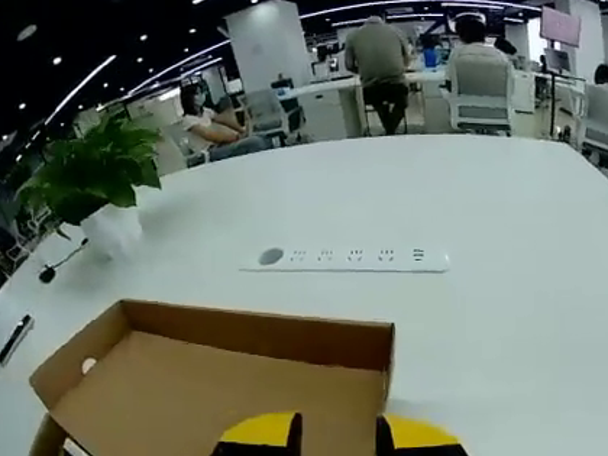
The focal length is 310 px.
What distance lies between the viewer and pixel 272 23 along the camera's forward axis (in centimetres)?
462.0

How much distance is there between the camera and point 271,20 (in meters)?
4.59

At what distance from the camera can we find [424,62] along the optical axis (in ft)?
14.23

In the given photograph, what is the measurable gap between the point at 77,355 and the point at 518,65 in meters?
5.92

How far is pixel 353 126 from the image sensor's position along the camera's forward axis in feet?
10.73

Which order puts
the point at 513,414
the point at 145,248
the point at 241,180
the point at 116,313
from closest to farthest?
1. the point at 513,414
2. the point at 116,313
3. the point at 145,248
4. the point at 241,180

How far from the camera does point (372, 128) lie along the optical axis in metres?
3.53

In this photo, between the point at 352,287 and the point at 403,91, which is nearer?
the point at 352,287

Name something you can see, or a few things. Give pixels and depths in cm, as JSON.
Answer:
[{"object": "white table", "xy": [536, 317], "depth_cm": 24.2}]

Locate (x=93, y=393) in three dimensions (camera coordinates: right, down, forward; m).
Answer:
(-0.209, 0.146, 0.209)

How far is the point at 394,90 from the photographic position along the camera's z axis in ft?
7.58

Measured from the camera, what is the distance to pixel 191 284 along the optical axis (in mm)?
451

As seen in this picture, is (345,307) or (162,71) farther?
(162,71)

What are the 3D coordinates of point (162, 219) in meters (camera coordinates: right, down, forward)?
(-0.375, -0.034, 0.753)

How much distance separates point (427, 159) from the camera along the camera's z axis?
66.1cm

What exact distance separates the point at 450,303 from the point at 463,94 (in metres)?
2.14

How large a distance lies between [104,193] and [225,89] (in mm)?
6076

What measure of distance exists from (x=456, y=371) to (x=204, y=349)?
0.23 metres
